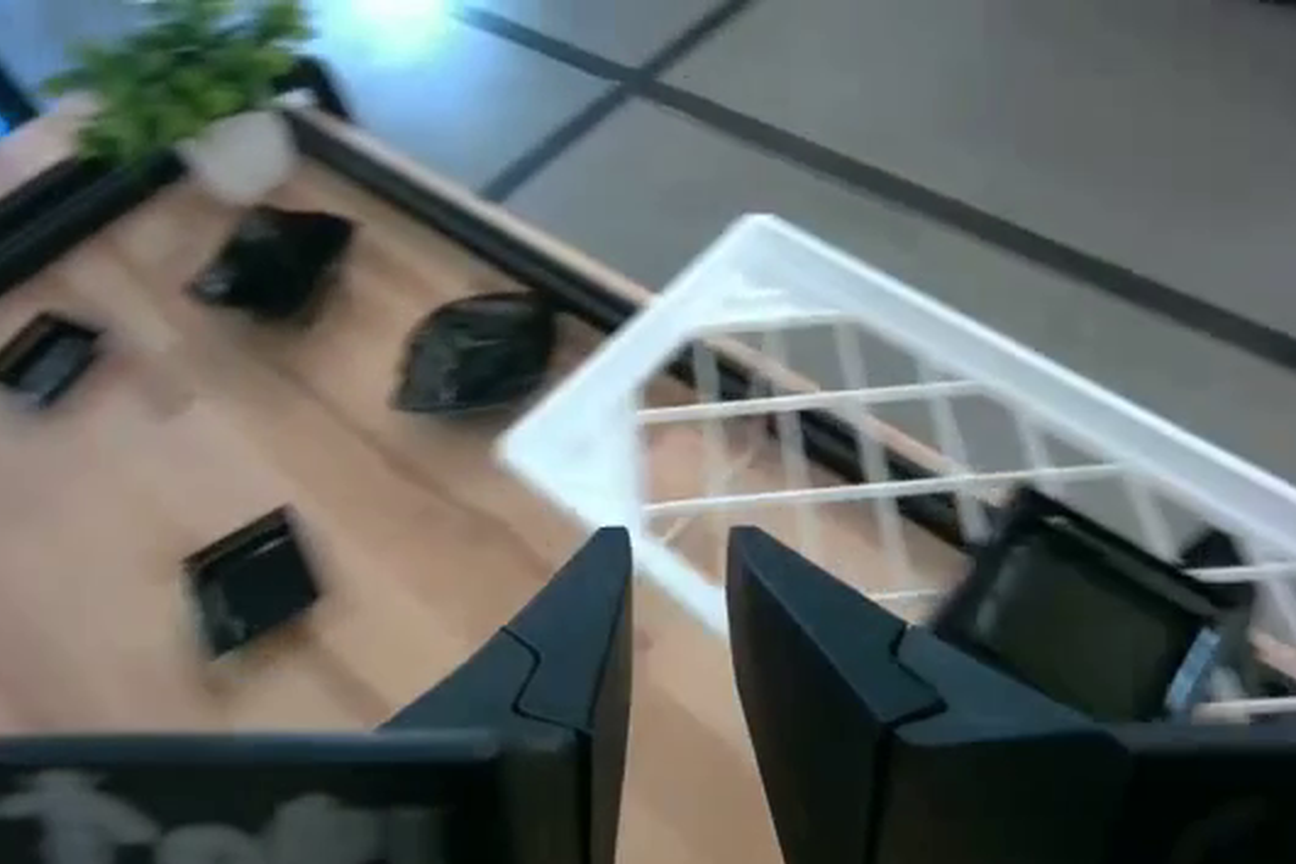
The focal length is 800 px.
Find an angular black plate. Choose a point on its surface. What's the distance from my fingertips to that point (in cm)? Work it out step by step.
Where the fingertips would meet: pixel (698, 572), depth ~ 10.9 cm
Angular black plate: pixel (47, 355), depth ~ 50.8 cm
Forward = object depth - fingertip depth = 50.8 - 10.9 = 39.9 cm
Right of the fingertips ~ -37.9 cm
Down from the fingertips ~ -7.1 cm
Total distance = sqrt(forward**2 + right**2 + down**2) = sqrt(39.9**2 + (-37.9)**2 + (-7.1)**2) = 55.5 cm
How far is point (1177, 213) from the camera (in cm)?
162.5
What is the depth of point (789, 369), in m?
0.424
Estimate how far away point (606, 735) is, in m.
0.073
